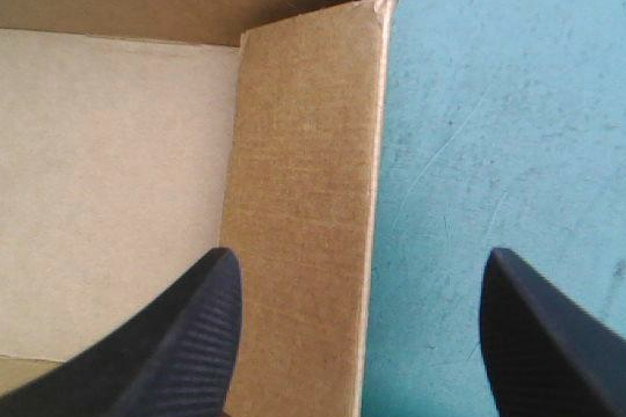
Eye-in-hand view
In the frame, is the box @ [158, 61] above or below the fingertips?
Above
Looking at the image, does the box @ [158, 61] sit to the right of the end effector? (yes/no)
No
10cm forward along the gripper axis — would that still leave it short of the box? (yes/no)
Yes
